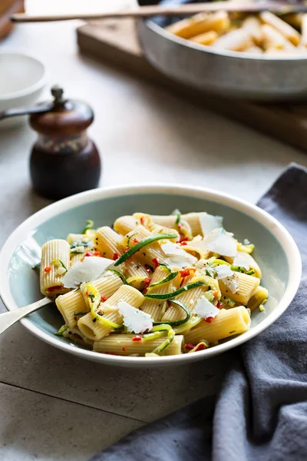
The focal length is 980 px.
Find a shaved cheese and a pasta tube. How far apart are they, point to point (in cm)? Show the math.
Shaved cheese: pixel (85, 271), depth ≈ 71.0 cm
Pasta tube: pixel (136, 345), depth ≈ 66.9 cm
Difference across the image ≈ 6.1 cm
Depth difference = 71.0 - 66.9 = 4.1 cm
Straight-line distance = sqrt(difference across the image^2 + depth difference^2) = sqrt(6.1^2 + 4.1^2) = 7.3 cm
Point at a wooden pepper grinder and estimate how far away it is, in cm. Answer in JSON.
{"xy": [64, 149], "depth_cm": 89.8}
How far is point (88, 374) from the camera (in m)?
0.712
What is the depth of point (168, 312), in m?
0.688
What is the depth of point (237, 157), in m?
1.019
